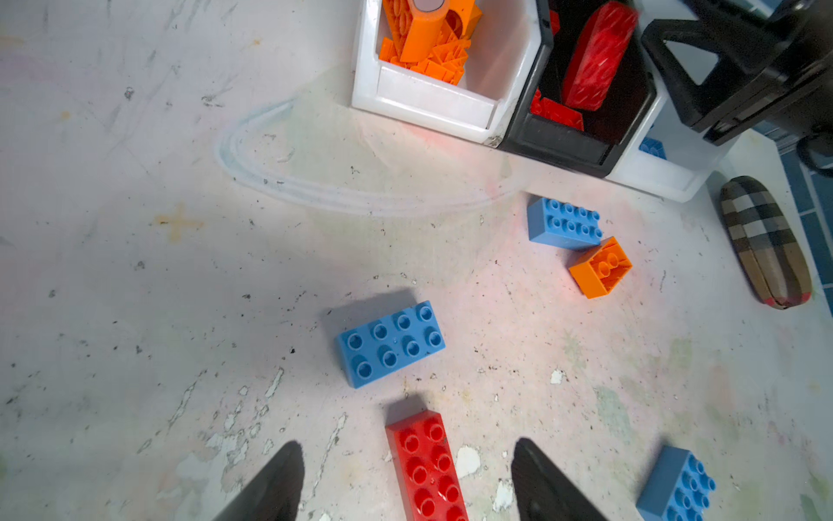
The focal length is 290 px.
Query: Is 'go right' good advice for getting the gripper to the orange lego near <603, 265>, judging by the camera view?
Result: yes
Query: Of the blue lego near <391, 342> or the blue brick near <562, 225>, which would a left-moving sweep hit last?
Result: the blue lego
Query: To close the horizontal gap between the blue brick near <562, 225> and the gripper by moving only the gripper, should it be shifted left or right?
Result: right
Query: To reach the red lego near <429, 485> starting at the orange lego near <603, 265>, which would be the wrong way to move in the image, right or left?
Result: right
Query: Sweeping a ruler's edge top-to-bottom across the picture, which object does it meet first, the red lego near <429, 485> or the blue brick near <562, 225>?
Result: the blue brick
